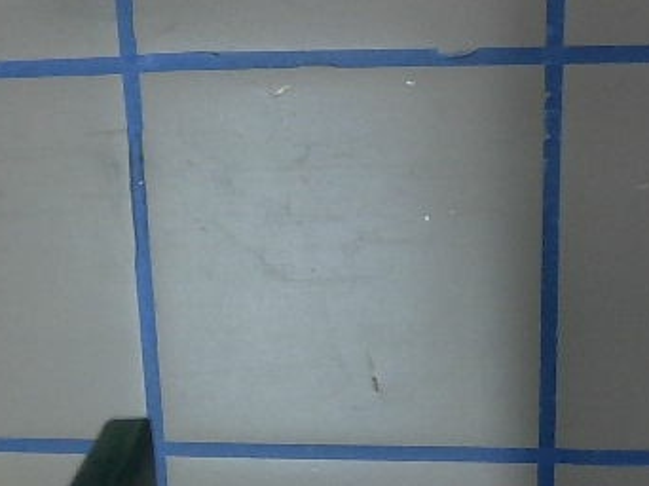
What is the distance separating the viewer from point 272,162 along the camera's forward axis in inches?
20.19

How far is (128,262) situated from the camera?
0.54 m

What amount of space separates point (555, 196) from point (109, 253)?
0.26 m

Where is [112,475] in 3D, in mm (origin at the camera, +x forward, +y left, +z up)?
(125, 29, -32)

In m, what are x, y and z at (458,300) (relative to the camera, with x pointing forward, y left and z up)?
(0.519, -0.078, -0.034)

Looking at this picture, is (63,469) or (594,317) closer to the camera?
(594,317)

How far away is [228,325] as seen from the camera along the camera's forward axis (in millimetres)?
539

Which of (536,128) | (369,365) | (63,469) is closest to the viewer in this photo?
(536,128)

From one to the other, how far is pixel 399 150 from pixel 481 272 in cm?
8.5

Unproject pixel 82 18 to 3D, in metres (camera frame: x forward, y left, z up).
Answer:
(0.506, 0.137, 0.128)

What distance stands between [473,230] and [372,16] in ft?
0.44

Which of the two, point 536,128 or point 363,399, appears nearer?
point 536,128

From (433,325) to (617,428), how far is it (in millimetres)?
126

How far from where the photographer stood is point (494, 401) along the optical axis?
1.742ft

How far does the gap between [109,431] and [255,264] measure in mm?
387

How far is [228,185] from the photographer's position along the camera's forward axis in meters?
0.52

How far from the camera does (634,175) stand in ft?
1.61

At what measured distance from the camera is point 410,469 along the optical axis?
548 mm

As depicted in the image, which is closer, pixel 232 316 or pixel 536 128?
pixel 536 128

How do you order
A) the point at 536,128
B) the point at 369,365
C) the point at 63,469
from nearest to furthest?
the point at 536,128 → the point at 369,365 → the point at 63,469

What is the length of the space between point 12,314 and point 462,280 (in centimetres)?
27.5

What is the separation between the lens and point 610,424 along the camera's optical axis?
52.6 cm

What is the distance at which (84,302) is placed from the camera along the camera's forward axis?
0.55 metres
